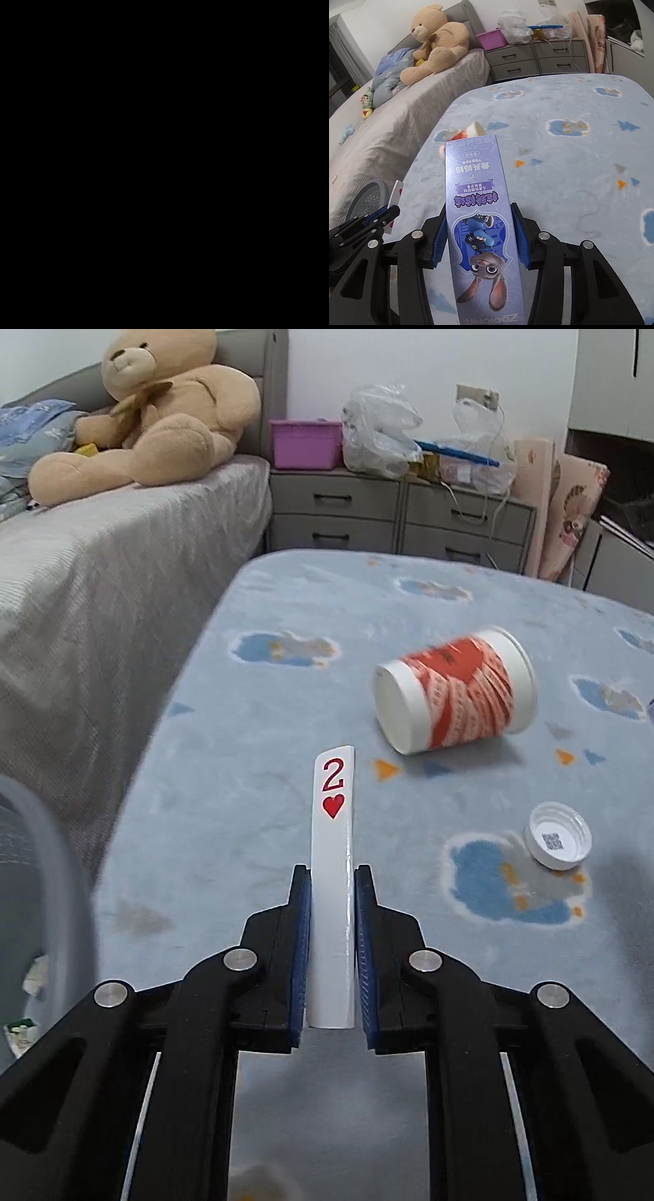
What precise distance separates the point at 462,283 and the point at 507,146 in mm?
245

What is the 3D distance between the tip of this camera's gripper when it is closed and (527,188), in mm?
109

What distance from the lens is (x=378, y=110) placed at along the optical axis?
107.1 centimetres

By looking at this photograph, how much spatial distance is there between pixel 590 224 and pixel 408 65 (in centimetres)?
178.6

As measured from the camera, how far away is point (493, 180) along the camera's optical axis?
0.353 feet

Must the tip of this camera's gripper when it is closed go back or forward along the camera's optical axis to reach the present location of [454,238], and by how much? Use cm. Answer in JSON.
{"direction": "back", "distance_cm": 4.0}

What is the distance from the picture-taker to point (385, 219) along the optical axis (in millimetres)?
162

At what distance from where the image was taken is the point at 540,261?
0.202ft

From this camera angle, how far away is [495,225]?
0.092m

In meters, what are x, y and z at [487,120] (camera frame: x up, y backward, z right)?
(0.105, -0.371, -0.009)

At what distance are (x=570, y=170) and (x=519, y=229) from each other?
0.163 meters

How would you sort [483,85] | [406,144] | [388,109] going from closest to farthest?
[406,144], [388,109], [483,85]

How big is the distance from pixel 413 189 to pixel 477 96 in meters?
0.359

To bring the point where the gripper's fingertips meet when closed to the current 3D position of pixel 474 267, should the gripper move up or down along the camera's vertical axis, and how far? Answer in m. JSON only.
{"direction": "down", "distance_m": 0.023}

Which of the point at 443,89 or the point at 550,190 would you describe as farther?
the point at 443,89

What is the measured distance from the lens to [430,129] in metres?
0.725

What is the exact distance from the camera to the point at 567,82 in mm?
377

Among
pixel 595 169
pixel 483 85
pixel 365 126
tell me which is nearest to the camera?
pixel 595 169

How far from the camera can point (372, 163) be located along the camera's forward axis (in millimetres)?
461

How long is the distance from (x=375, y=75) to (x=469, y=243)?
2130 millimetres

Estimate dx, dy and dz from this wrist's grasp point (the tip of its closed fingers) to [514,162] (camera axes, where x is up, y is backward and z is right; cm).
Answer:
(4.1, -13.1, 4.7)

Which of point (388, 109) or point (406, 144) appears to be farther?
point (388, 109)

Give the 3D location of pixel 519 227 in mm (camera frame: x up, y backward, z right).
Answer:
(-40, -88, 18)

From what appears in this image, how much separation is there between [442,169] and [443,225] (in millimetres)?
235

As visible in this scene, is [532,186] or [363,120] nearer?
[532,186]

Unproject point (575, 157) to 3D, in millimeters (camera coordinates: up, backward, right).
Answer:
(9, -221, 136)

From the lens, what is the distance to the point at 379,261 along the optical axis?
48 millimetres
